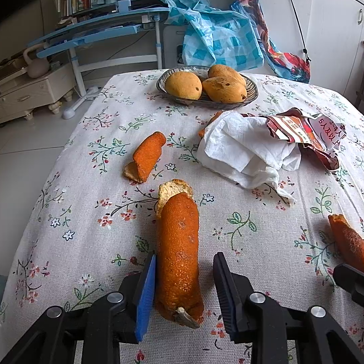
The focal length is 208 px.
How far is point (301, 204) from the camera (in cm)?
15.6
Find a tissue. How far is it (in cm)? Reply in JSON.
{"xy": [249, 149], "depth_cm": 15.7}
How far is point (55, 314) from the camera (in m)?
0.061
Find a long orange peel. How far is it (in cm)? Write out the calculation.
Pixel: (178, 257)
Endpoints: (157, 253), (198, 253)
Size in the image = 198 - 157 = 41 px
Actual size ~ 2.4 cm
Depth = focal length * actual size / size in the image = 208 * 2.4 / 41 = 12.2 cm
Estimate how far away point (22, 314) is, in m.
0.096
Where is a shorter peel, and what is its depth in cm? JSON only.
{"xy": [146, 156], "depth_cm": 16.6}
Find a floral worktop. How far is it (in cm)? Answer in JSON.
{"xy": [84, 196], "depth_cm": 15.9}
